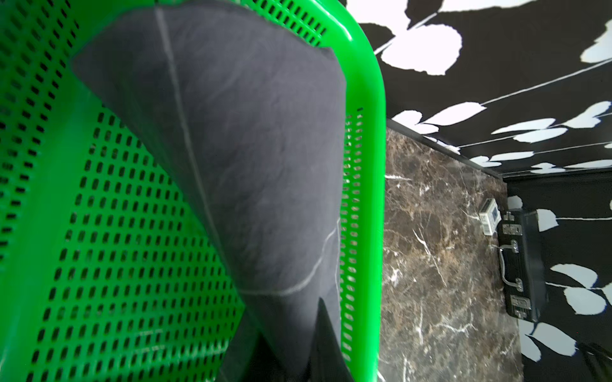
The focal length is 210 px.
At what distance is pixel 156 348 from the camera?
168mm

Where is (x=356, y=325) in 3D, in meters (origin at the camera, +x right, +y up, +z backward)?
(0.044, -0.106, -0.174)

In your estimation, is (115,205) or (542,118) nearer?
(115,205)

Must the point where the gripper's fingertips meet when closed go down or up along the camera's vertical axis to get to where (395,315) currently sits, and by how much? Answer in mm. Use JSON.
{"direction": "down", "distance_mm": 144}

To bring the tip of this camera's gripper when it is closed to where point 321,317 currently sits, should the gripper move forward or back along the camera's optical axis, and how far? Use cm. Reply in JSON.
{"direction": "back", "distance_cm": 2.8}

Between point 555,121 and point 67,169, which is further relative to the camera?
point 555,121

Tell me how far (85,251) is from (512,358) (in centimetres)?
99.2

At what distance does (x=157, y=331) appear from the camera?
0.169m

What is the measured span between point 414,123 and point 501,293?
567 millimetres

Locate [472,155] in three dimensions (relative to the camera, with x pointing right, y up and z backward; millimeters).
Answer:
(465, 79, -583)

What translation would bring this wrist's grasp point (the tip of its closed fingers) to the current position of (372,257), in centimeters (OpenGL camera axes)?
(5.9, -0.5, -8.6)

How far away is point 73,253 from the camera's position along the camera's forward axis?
0.479 ft

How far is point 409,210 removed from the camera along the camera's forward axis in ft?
1.283

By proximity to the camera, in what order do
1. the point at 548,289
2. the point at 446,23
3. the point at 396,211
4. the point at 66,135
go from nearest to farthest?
the point at 66,135 < the point at 446,23 < the point at 396,211 < the point at 548,289

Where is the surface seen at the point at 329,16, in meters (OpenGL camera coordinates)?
(0.024, 0.138, -0.185)

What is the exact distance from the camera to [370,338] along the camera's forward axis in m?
0.171

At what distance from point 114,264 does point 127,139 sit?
0.089 meters

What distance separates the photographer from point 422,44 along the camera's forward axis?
252mm

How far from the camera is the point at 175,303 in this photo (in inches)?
7.02

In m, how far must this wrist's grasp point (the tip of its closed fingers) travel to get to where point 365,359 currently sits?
0.117

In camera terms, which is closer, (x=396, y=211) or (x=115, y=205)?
(x=115, y=205)

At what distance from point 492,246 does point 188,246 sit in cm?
78.1

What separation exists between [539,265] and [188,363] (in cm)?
96.8

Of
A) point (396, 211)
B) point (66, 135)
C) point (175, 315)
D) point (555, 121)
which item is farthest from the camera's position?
point (555, 121)

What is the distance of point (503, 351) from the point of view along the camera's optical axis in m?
0.587

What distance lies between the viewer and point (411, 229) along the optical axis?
1.275 feet

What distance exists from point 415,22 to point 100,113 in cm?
30.0
